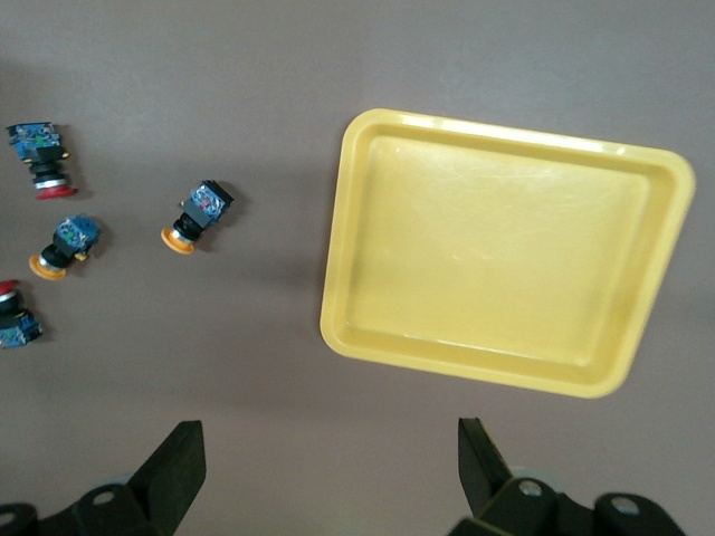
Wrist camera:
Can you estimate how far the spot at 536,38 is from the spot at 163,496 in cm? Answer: 45.5 cm
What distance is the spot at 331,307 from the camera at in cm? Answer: 47.2 cm
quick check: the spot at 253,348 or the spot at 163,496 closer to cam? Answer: the spot at 163,496
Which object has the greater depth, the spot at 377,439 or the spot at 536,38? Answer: the spot at 377,439
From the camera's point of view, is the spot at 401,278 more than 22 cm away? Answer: yes
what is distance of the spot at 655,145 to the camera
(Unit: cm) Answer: 41.6 cm
